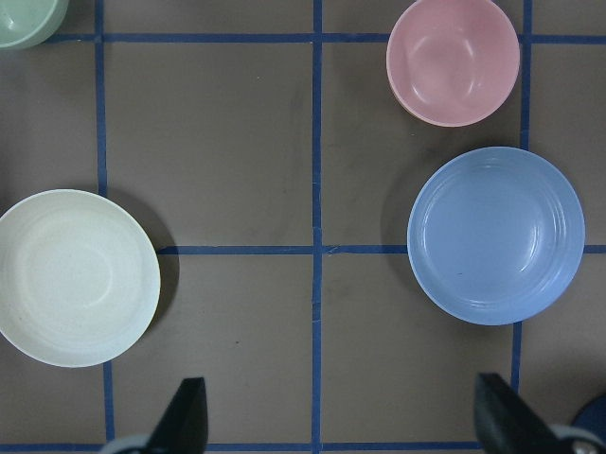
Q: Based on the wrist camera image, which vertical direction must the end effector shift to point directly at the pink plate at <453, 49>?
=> It's up.
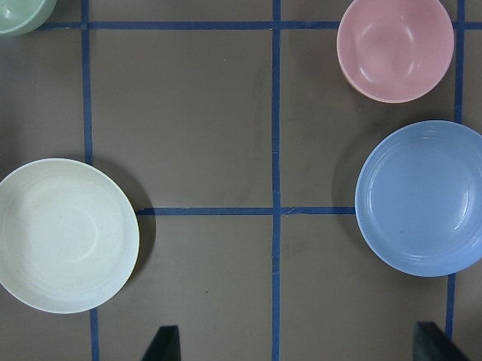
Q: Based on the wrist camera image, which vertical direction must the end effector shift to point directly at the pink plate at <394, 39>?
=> It's up.
